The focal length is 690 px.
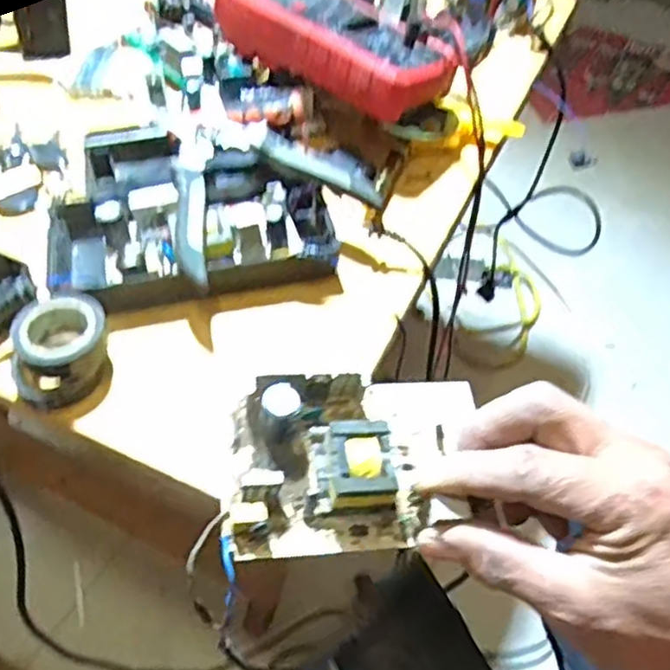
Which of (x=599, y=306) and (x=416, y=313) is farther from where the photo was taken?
(x=599, y=306)

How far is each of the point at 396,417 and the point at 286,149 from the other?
0.209 m

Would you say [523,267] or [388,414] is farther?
[523,267]

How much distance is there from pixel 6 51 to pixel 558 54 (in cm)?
144.0

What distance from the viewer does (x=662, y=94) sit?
5.060 ft

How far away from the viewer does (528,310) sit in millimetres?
1158

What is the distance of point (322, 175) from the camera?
17.71 inches

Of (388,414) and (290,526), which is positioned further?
(388,414)

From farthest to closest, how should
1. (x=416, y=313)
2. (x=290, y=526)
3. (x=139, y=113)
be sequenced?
1. (x=416, y=313)
2. (x=139, y=113)
3. (x=290, y=526)

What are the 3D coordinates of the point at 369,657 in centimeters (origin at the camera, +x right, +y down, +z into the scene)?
(1.8, 16.6, 35.9)

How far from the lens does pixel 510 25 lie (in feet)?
2.144

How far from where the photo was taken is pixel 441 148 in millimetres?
536

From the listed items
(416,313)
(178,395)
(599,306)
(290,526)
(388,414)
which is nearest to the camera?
(290,526)

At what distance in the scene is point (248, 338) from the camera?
42.5cm

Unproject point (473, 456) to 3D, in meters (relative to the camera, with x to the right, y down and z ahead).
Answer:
(0.057, 0.050, 0.286)

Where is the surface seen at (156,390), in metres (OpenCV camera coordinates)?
(-0.104, 0.033, 0.405)

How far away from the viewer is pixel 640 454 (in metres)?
0.269

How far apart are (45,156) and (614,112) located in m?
1.315

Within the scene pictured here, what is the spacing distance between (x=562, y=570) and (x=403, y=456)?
88 millimetres

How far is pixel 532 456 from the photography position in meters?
0.270

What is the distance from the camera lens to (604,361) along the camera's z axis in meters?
1.122

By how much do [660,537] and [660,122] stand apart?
142.4 cm

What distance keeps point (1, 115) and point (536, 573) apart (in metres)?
0.529
